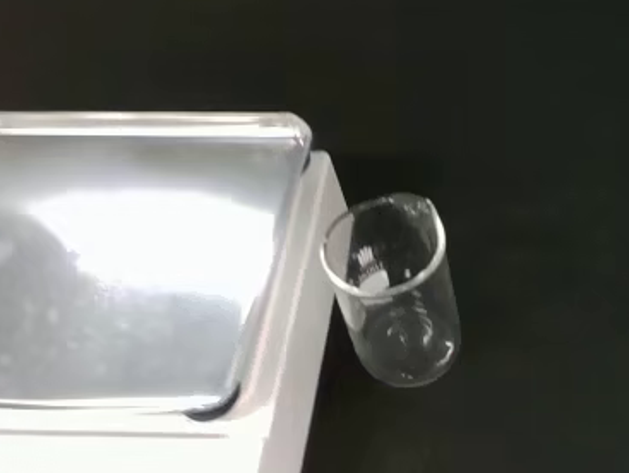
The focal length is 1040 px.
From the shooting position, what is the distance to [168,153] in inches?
19.64

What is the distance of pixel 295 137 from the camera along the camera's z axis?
0.486 meters

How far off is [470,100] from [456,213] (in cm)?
8.3

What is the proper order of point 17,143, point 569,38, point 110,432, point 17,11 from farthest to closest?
1. point 17,11
2. point 569,38
3. point 17,143
4. point 110,432

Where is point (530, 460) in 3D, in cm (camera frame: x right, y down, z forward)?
(9.1, 9.5, 43.8)

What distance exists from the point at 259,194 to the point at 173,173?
46 mm

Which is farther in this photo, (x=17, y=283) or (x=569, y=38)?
(x=569, y=38)

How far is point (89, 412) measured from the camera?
0.428 m

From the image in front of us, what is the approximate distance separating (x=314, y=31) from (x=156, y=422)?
1.012ft

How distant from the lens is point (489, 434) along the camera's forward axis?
0.450 m

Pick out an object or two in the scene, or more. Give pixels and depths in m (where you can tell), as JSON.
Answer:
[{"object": "scale", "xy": [89, 347], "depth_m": 0.434}, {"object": "beaker", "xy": [391, 290]}]

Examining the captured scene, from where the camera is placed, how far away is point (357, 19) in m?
0.646

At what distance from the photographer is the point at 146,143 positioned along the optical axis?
50.6cm

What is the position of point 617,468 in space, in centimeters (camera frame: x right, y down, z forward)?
(12.6, 9.7, 42.7)

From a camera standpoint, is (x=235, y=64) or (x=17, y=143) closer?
(x=17, y=143)

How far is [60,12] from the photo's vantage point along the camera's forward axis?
71.3 centimetres

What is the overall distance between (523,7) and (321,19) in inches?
4.91

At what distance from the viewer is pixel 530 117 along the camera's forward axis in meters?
0.563
